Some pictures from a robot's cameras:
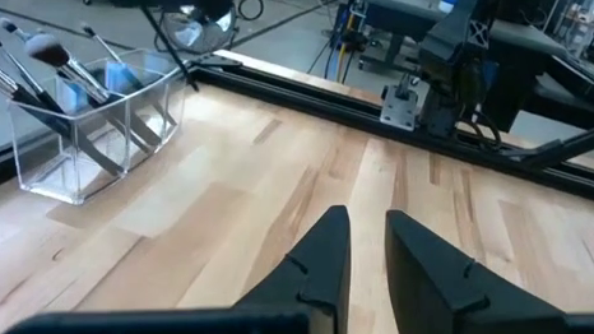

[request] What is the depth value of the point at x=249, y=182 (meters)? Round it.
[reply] 0.42 meters
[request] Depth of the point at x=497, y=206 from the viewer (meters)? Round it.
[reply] 0.47 meters
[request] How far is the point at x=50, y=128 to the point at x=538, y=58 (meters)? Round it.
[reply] 0.81 meters
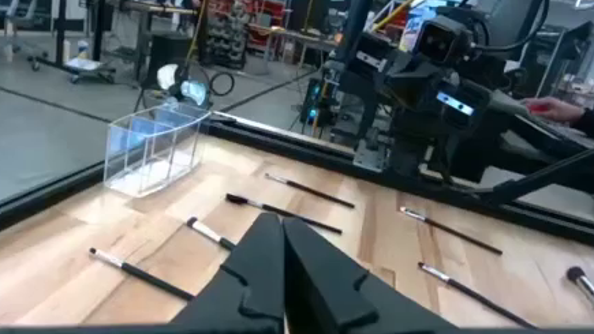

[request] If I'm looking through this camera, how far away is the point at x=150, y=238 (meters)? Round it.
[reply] 0.35 meters
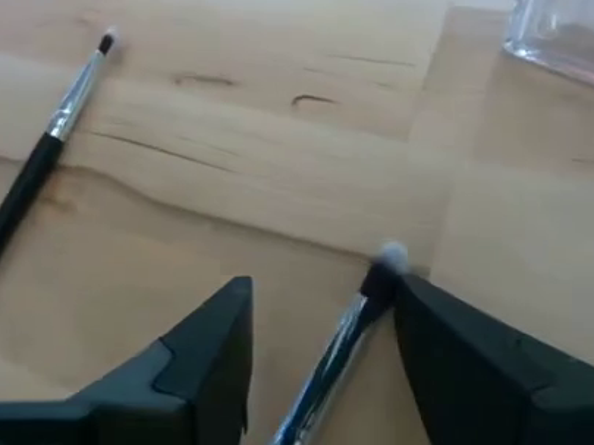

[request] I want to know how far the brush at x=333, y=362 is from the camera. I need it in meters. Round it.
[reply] 0.11 meters
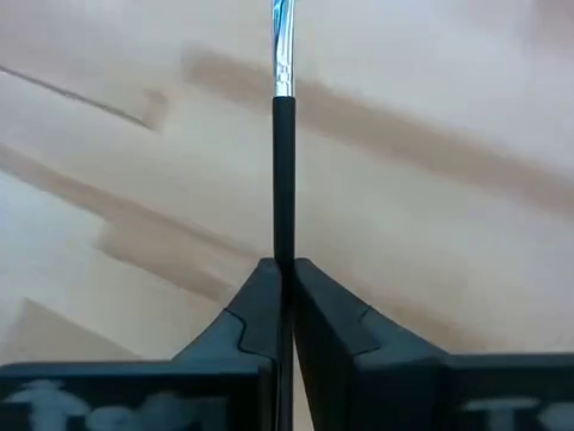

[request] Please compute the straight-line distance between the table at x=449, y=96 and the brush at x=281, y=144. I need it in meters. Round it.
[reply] 0.09 meters
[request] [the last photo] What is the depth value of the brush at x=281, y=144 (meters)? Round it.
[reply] 0.10 meters
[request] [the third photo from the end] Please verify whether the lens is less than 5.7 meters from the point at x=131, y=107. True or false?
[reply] true
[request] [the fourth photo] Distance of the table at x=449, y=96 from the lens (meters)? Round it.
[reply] 0.16 meters
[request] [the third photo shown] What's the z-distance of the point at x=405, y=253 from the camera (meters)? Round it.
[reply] 0.11 meters
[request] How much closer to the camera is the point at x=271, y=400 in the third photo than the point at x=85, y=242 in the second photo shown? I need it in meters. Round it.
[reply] 0.21 meters
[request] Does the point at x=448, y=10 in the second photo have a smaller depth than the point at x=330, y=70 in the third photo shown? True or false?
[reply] false
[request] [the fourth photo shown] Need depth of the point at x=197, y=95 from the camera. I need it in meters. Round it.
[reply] 0.16 meters
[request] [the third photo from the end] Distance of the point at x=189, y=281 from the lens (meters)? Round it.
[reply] 0.32 meters
